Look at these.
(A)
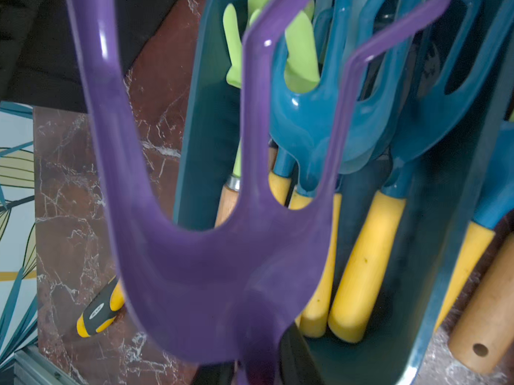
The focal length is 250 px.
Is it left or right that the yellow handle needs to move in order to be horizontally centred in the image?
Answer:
Left.
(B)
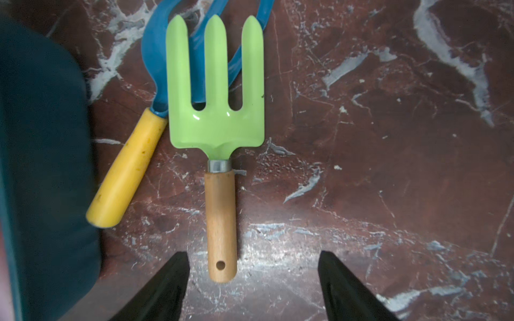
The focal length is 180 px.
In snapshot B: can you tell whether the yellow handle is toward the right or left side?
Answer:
Left.
